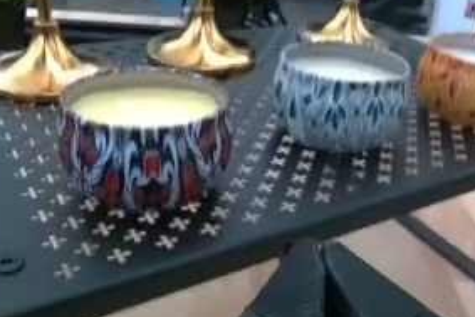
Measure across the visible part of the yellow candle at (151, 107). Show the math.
Physical size ~ 4.9 cm
Edge pixels: (73, 107), (219, 107)
Size in the image = 219 - 73 = 146 px
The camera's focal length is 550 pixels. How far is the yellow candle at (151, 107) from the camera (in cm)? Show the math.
Distance from the camera = focal length * physical size / size in the image = 550 * 4.9 / 146 = 18.5 cm
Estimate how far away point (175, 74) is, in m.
0.214
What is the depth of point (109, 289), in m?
0.159
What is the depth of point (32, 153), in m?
0.219
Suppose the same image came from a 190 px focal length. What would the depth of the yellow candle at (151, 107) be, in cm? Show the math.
Distance from the camera = focal length * physical size / size in the image = 190 * 4.9 / 146 = 6.4 cm
